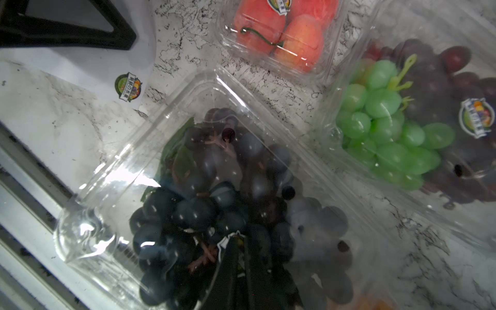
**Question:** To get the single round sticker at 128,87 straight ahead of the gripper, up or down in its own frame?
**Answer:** Up.

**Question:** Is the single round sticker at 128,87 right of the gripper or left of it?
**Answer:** Left.

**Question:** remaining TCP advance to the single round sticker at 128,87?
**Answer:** 10.6cm.

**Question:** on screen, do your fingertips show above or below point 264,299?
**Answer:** Above.

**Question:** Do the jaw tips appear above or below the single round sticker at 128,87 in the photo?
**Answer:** Below.

